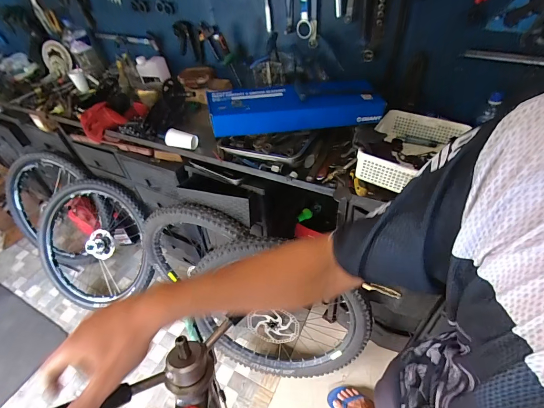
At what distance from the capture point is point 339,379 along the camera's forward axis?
1.24 metres

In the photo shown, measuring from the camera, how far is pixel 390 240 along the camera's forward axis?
0.954ft

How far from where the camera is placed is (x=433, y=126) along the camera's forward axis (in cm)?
91.3

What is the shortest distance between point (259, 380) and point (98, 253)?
3.341 ft

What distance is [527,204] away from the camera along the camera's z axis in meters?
0.19

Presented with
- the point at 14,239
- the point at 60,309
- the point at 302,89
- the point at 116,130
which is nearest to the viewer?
the point at 302,89

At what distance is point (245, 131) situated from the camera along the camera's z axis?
0.84 m

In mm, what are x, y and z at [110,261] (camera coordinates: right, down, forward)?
(-975, 350, 1794)

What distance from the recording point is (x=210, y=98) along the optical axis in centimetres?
87.9

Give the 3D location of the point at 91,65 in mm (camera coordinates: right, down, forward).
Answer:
(-876, -675, 1436)

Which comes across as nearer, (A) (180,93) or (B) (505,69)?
(B) (505,69)

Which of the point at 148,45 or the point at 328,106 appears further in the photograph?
the point at 148,45

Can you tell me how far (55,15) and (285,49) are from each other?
1.23 m

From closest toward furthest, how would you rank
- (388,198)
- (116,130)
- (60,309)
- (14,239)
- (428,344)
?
(428,344) < (388,198) < (116,130) < (60,309) < (14,239)

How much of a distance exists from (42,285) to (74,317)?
0.38 meters

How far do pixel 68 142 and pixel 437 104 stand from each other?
1586 millimetres

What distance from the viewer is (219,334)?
418mm

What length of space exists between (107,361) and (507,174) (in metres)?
0.38

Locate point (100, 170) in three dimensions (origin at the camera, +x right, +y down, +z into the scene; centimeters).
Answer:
(-86.6, -17.1, 149.9)

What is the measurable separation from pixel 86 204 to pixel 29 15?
1.00 metres

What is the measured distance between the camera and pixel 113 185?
146.0 cm

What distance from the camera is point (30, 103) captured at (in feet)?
4.57

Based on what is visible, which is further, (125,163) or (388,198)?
(125,163)
